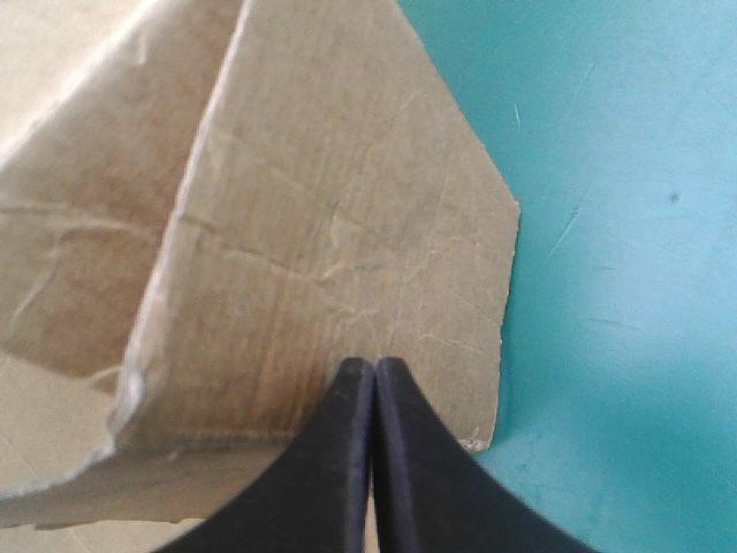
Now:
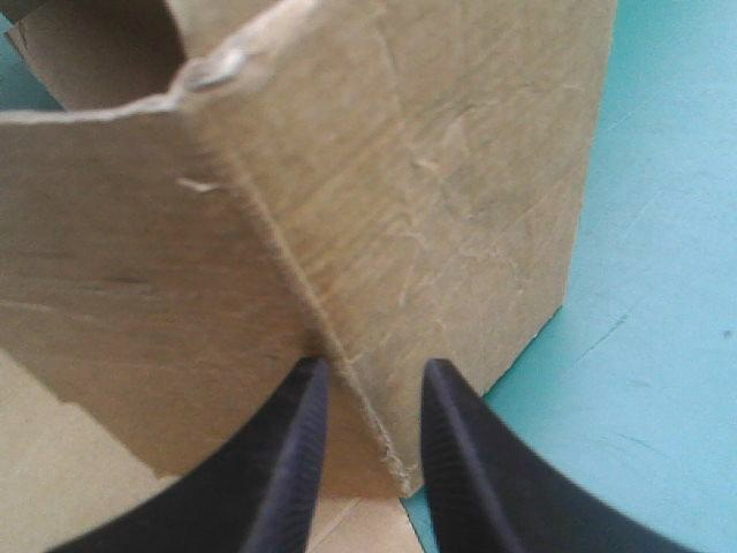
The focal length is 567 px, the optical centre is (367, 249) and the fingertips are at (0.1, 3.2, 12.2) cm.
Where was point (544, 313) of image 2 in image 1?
[509, 235]
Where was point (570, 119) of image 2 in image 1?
[425, 116]
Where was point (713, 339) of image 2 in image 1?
[662, 205]
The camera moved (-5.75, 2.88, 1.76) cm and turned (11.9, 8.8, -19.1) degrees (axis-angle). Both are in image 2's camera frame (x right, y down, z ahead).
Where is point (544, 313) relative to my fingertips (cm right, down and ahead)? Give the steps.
Same point in image 1: (509, 235)
Lens distortion: small
Corrected for the turn = (509, 235) rotated by (-11.9, -8.8, 19.1) degrees = (400, 384)
Disparity in x = 400 - 544 = -144 px
Pixels from centre = 400 - 367 = 33 px
Depth = (focal length · move right - pixels from centre · move ahead) / disparity = (567 · (-5.75) - 33 · 1.76) / (-144) = (-3260.25 - 58.08) / (-144) = -3318.33 / (-144) = 23.0 cm
Right of the camera = (x - centre x) · depth / focal length = (544 - 367) · 23.0 / 567 = 7.2 cm
Down from the camera = (y - centre y) · depth / focal length = (313 - 249) · 23.0 / 567 = 2.6 cm
Offset = (right, down, depth) - fingertips = (7.2, 2.6, 23.0) - (0.1, 3.2, 12.2) = (7.1, -0.6, 10.8) cm
Between the fingers? no
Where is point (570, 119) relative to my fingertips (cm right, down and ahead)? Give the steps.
Same point in image 1: (425, 116)
Lens distortion: small
Corrected for the turn = (425, 116) rotated by (-11.9, -8.8, 19.1) degrees = (359, 246)
Disparity in x = 359 - 570 = -211 px
Pixels from centre = 359 - 367 = -8 px
Depth = (focal length · move right - pixels from centre · move ahead) / disparity = (567 · (-5.75) - (-8) · 1.76) / (-211) = (-3260.25 - (-14.08)) / (-211) = -3246.17 / (-211) = 15.4 cm
Right of the camera = (x - centre x) · depth / focal length = (570 - 367) · 15.4 / 567 = 5.5 cm
Down from the camera = (y - centre y) · depth / focal length = (119 - 249) · 15.4 / 567 = -3.5 cm
Offset = (right, down, depth) - fingertips = (5.5, -3.5, 15.4) - (0.1, 3.2, 12.2) = (5.4, -6.7, 3.2) cm
Between the fingers? no
